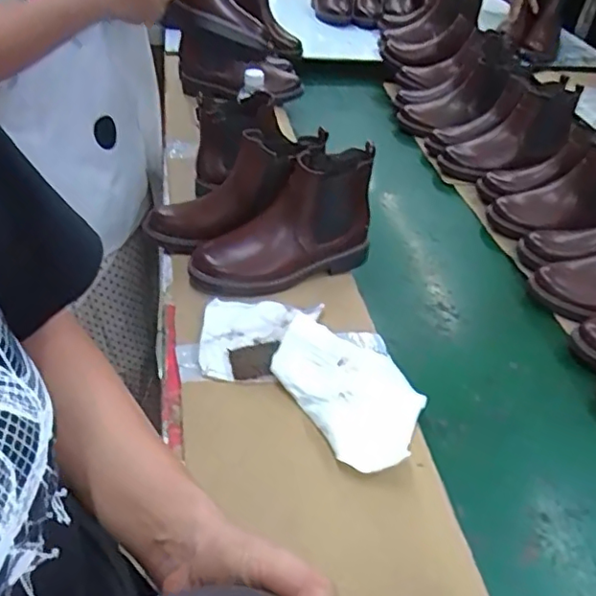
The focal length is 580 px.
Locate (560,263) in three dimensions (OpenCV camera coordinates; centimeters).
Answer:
(37.7, -4.9, 85.5)

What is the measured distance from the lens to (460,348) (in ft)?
2.536

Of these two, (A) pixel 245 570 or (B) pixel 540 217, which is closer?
(A) pixel 245 570

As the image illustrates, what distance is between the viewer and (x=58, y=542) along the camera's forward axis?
30.5 cm

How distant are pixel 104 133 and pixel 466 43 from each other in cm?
85.1

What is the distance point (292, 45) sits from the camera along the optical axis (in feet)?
4.810

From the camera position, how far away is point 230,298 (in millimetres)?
746

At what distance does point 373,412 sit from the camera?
0.627m

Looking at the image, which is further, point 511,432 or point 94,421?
point 511,432

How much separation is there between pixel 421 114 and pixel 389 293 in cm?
57.6

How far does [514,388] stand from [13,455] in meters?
0.611

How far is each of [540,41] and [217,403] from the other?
1.369 meters

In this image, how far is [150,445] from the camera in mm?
382

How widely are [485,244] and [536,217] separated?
0.087 meters

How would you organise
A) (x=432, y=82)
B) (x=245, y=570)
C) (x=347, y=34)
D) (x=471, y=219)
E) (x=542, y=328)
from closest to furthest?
1. (x=245, y=570)
2. (x=542, y=328)
3. (x=471, y=219)
4. (x=432, y=82)
5. (x=347, y=34)

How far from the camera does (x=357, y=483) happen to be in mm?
573

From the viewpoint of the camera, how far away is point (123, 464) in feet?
1.206

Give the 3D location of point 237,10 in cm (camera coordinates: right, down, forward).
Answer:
(-8.2, -38.8, 77.9)

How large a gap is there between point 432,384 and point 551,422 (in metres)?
0.138

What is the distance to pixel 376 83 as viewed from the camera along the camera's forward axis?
56.44 inches

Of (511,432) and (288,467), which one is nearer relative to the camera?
(288,467)

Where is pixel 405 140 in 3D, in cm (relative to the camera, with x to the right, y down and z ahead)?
(22.7, -33.3, 123.7)

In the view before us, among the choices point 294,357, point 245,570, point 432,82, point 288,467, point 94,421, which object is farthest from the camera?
point 432,82
